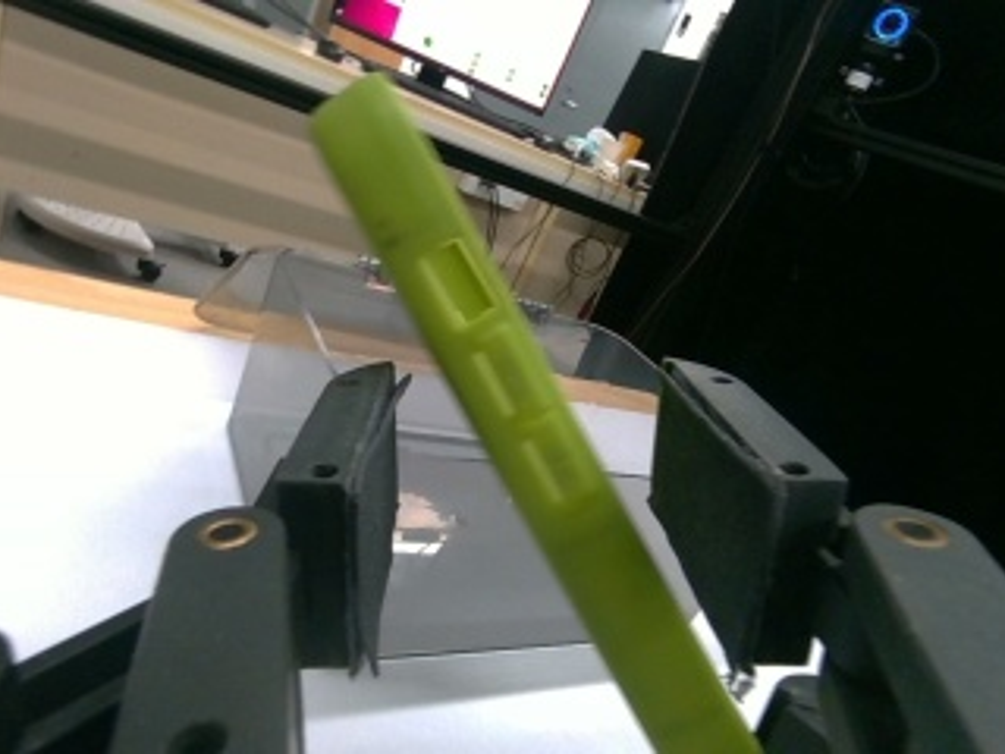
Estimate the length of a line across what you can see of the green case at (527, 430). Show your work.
Physical size ≈ 1.3 cm
Endpoints: (489, 452), (569, 408)
Size in pixels = √((569 − 489)² + (452 − 408)²) = 91 px
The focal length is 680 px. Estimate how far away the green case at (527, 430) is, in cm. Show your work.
Distance = focal length × physical size ÷ size in pixels = 680 × 1.3 ÷ 91 = 9.7 cm
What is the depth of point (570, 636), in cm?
30.7
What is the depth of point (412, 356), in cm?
39.9
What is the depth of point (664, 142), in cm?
193.0
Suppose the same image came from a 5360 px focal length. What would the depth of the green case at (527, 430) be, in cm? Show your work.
Distance = focal length × physical size ÷ size in pixels = 5360 × 1.3 ÷ 91 = 76.6 cm
